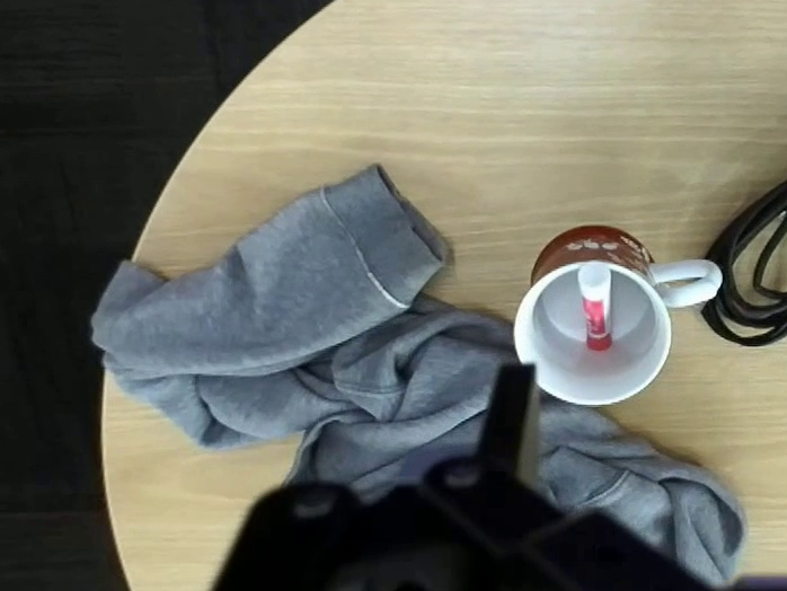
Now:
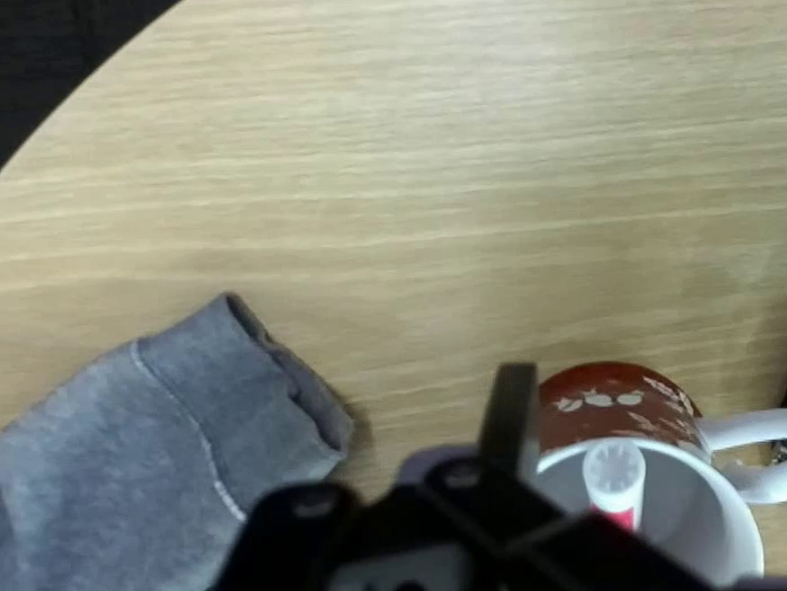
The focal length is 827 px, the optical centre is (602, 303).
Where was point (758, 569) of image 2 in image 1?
[670, 344]
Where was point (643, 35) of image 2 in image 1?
[637, 27]
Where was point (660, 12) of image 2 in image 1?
[648, 14]
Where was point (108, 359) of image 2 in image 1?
[307, 197]
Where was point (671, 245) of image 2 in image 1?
[644, 157]
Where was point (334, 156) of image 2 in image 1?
[444, 85]
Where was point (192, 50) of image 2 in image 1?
[364, 14]
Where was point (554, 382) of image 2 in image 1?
[566, 234]
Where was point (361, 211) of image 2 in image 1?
[457, 121]
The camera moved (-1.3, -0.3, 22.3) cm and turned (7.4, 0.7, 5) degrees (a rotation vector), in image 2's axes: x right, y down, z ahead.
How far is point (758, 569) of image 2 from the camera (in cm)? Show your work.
In image 1: (670, 344)
Lens distortion: small
Without the rotation = (670, 344) rotated by (-7.4, -0.7, -5) degrees = (669, 446)
Parallax in y = 446 − 569 = -123 px
Pixels from centre = 446 − 303 = 143 px
Depth = (focal length × move down − pixels from centre × move ahead) ÷ parallax = (827 × (-0.3) − 143 × 22.3) ÷ (-123) = (-248.1 − 3188.9) ÷ (-123) = -3437 ÷ (-123) = 27.9 cm
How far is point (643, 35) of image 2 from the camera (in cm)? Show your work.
In image 1: (637, 27)
Lens distortion: small
Without the rotation = (637, 27) rotated by (-7.4, -0.7, -5) degrees = (607, 140)
Parallax in y = 140 − 35 = 105 px
Pixels from centre = 140 − 303 = -163 px
Depth = (focal length × move down − pixels from centre × move ahead) ÷ parallax = (827 × (-0.3) − (-163) × 22.3) ÷ 105 = (-248.1 − (-3634.9)) ÷ 105 = 3386.8 ÷ 105 = 32.3 cm
